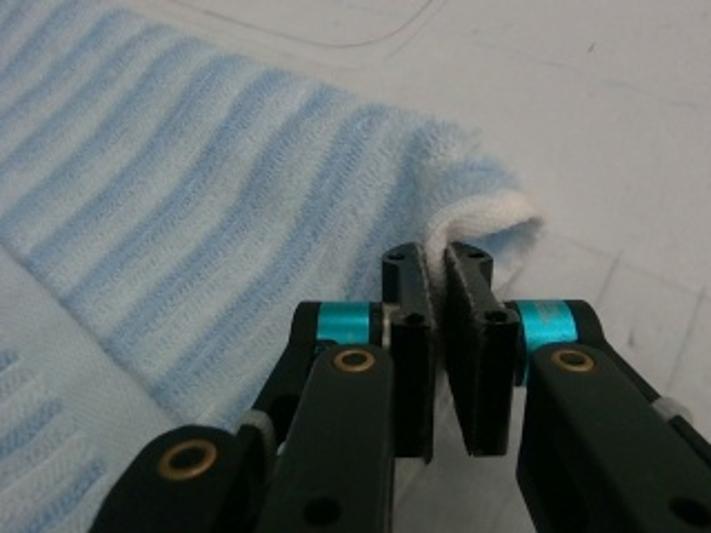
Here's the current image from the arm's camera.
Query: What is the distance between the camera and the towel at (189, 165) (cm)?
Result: ~14.7 centimetres
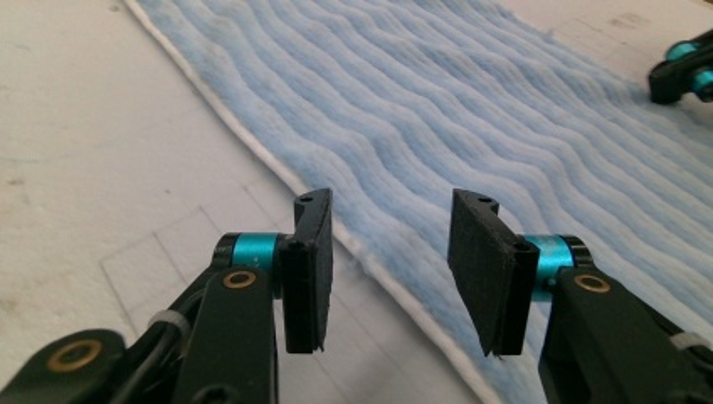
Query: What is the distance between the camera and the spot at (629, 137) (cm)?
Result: ~23.0 centimetres
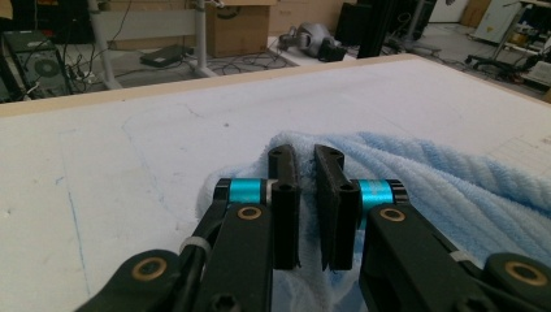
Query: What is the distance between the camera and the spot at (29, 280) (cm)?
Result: ~15.0 centimetres
